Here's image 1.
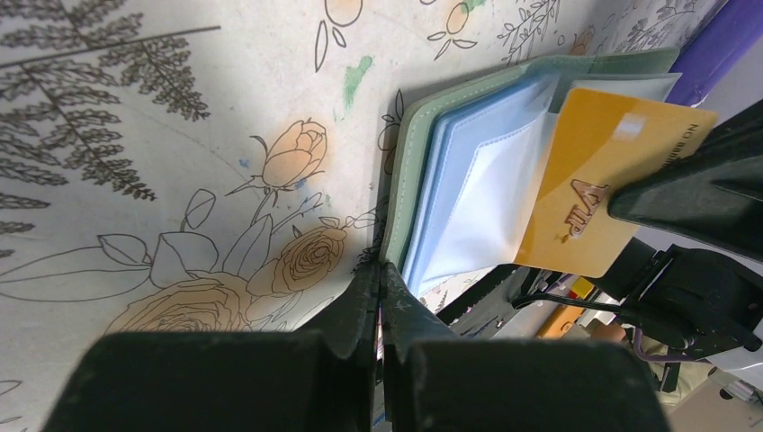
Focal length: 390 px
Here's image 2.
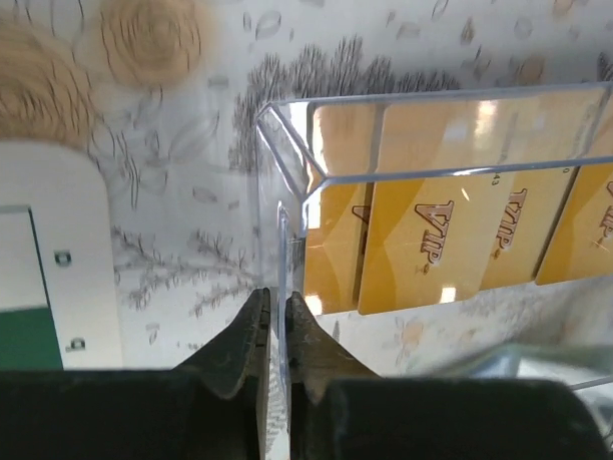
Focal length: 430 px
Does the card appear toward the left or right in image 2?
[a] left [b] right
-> [b]
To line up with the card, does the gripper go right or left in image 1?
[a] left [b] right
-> [b]
